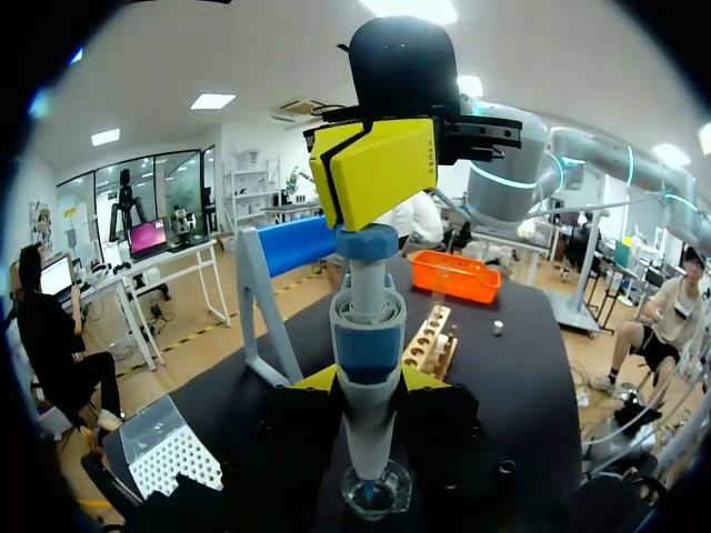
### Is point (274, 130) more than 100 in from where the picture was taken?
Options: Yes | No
Yes

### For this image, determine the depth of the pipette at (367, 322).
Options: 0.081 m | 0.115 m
0.081 m

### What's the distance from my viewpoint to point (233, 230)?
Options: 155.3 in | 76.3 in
155.3 in

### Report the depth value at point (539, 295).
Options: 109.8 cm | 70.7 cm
70.7 cm

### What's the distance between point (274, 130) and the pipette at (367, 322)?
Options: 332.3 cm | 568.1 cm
568.1 cm

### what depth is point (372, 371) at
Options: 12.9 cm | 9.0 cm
9.0 cm

